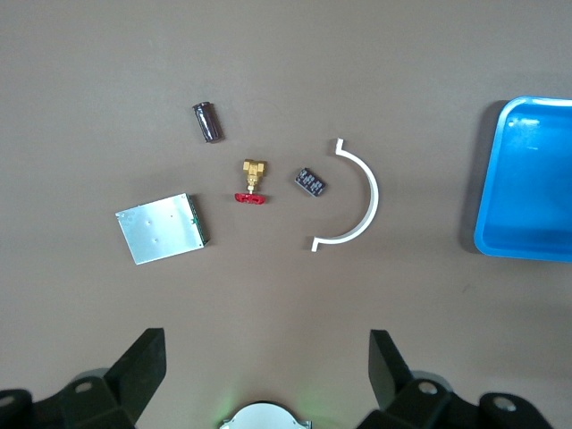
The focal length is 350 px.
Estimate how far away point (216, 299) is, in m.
0.660
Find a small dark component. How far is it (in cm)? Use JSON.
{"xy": [307, 179], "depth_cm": 58.0}
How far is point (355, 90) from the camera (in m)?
0.568
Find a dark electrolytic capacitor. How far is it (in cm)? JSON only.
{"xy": [203, 109], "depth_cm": 56.0}
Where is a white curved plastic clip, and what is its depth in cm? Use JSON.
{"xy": [374, 191], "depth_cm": 58.2}
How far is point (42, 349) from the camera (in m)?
0.693
